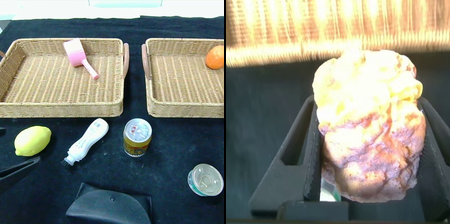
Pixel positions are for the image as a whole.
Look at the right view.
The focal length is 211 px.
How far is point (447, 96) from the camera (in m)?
0.25
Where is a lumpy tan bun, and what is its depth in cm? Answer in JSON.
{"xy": [366, 140], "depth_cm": 8.5}
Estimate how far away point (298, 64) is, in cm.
25.5
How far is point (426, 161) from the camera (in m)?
0.09
